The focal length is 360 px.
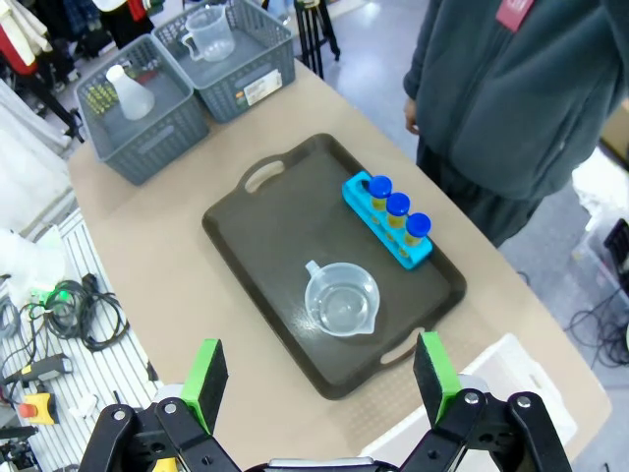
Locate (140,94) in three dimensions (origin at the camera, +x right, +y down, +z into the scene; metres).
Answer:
(-0.398, -0.334, 0.699)

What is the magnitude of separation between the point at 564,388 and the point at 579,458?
120.1 cm

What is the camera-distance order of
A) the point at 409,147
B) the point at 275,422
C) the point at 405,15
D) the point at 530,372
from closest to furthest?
1. the point at 530,372
2. the point at 275,422
3. the point at 409,147
4. the point at 405,15

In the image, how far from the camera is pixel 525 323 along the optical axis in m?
0.523

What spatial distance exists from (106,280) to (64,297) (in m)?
0.131

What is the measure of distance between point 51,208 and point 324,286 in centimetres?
199.0

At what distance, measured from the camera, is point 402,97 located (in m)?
1.785

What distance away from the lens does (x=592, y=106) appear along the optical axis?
0.349m

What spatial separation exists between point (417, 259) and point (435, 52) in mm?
341

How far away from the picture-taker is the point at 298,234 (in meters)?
0.609

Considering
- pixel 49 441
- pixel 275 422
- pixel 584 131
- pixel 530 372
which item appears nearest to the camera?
pixel 584 131

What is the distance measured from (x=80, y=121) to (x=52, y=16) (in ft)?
2.893

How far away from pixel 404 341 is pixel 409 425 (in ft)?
0.443

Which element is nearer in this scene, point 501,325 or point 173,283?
point 501,325

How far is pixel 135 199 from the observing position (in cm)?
67.5

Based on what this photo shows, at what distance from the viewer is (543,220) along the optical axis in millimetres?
1457

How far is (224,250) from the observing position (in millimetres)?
600

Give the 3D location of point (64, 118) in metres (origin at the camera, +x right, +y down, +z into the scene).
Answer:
(-1.555, -0.764, 1.737)

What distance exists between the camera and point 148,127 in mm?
572

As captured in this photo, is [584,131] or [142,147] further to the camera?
[142,147]

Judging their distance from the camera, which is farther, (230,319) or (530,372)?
(230,319)

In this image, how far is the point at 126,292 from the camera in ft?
2.001

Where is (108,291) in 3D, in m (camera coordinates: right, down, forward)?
(-0.493, 0.119, 0.750)
